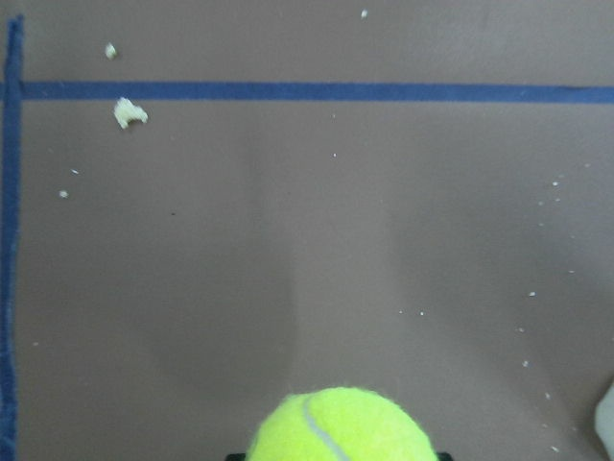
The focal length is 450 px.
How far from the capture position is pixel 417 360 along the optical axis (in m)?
0.239

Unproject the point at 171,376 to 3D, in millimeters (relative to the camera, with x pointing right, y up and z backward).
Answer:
(-71, -75, -234)

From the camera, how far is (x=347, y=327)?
0.783ft

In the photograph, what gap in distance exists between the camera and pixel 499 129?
24.5 centimetres

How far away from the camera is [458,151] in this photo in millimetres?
244

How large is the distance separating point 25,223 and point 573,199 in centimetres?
29.6

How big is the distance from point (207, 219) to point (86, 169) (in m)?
0.069

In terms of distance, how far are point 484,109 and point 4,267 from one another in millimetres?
271

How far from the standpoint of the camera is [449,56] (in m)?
0.246

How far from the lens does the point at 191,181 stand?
9.39 inches

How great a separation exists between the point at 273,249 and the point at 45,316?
4.90 inches

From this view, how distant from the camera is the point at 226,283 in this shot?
0.778 ft

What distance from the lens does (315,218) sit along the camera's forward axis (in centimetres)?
24.0

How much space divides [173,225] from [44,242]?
6.8cm

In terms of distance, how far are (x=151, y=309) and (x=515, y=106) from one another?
0.744ft

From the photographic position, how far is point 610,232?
0.246 meters

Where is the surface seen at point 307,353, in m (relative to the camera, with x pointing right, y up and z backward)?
(0.000, -0.065, -0.237)

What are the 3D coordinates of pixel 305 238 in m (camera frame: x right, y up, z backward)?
(-0.001, -0.003, -0.240)
